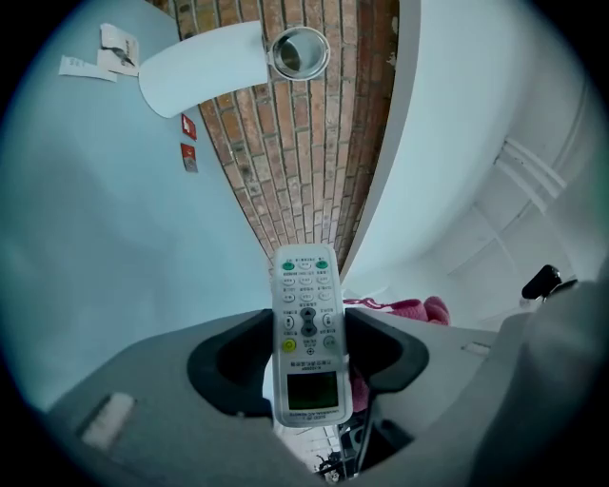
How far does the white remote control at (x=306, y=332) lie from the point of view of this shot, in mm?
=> roughly 78mm
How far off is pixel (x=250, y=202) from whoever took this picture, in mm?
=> roughly 624mm
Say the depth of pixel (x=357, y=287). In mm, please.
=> roughly 1717mm
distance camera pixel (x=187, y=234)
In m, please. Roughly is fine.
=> roughly 0.24m
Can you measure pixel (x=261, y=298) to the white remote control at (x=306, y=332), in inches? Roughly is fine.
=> roughly 25in
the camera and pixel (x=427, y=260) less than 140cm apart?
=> no
